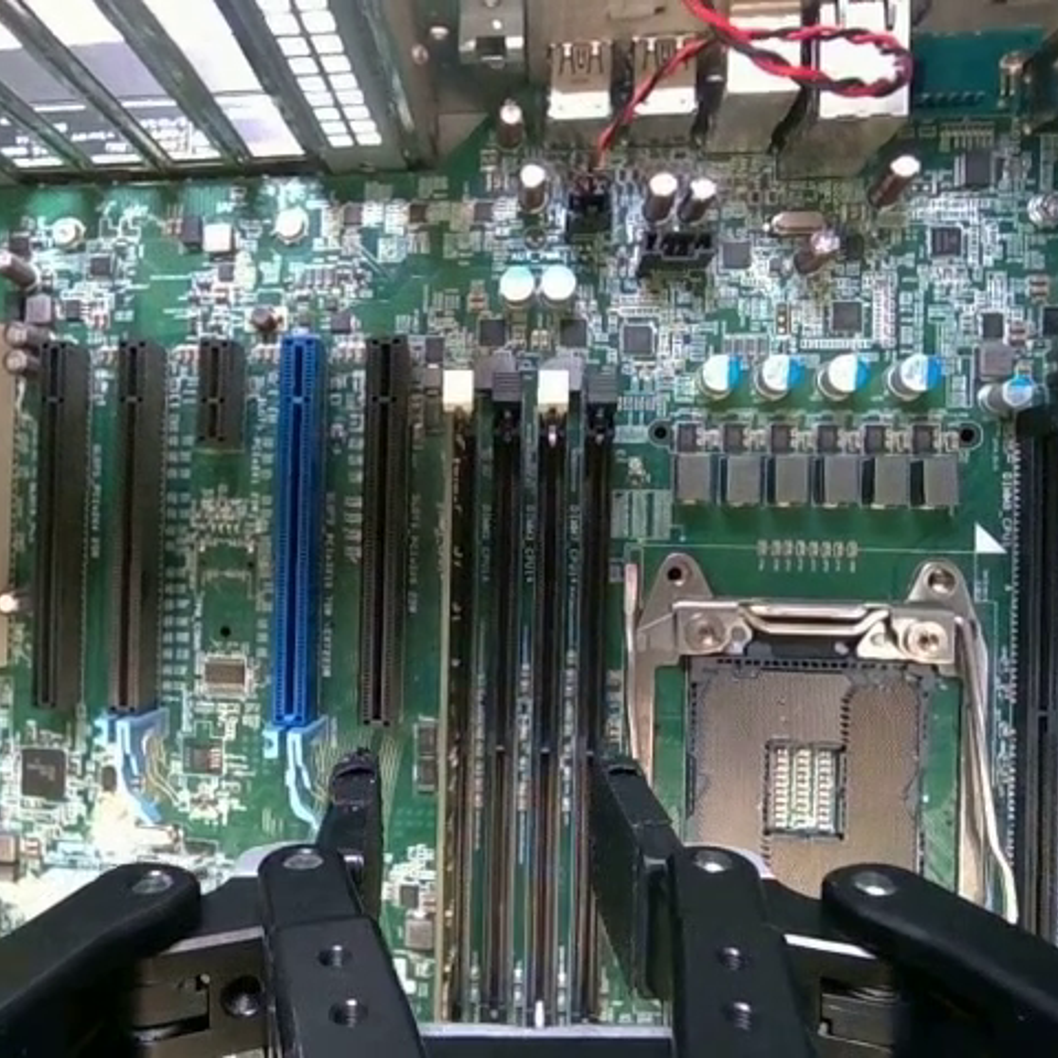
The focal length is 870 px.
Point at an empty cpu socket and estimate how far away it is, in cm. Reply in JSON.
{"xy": [803, 748], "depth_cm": 19.1}
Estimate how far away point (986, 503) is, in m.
0.189
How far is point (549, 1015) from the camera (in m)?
0.197
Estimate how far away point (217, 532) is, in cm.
21.4
